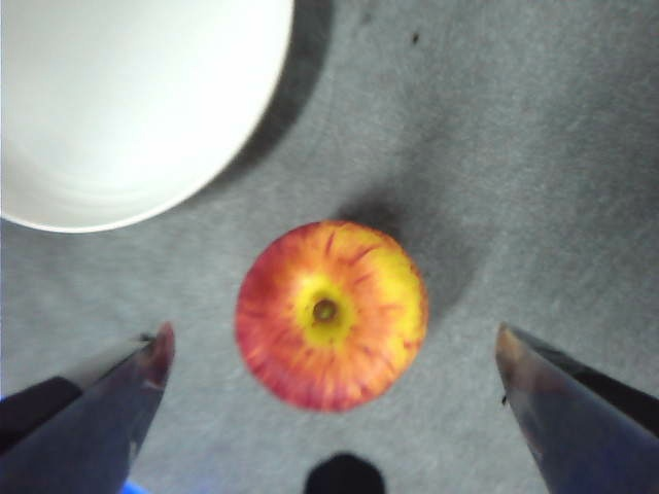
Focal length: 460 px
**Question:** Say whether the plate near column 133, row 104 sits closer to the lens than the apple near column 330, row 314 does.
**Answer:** no

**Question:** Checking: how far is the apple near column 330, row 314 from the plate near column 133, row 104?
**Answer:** ~15.4 centimeters

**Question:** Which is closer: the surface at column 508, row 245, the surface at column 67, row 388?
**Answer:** the surface at column 67, row 388

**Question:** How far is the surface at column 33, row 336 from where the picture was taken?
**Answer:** ~24.2 centimeters

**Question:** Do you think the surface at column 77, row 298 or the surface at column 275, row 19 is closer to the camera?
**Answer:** the surface at column 275, row 19

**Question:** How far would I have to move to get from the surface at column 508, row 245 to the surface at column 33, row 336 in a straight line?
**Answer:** ~24.1 centimeters

